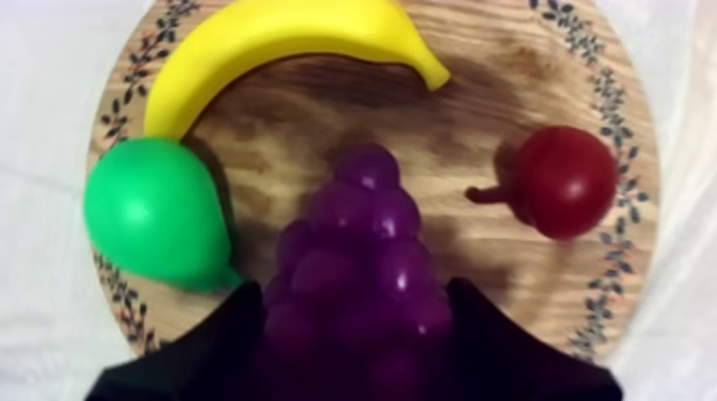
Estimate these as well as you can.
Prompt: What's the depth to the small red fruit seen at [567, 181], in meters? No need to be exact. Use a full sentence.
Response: The small red fruit seen at [567, 181] is at a depth of 0.14 m.

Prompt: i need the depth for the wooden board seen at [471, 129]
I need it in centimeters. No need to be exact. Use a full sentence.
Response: Relative to the camera, the wooden board seen at [471, 129] sits at a depth of 19 cm.

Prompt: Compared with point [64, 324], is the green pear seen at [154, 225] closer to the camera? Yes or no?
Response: yes

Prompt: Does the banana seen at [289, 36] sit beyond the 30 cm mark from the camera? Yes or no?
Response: no

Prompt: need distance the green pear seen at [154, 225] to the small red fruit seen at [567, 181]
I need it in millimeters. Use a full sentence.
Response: The green pear seen at [154, 225] and the small red fruit seen at [567, 181] are 158 mm apart.

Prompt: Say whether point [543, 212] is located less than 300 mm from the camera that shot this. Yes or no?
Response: yes

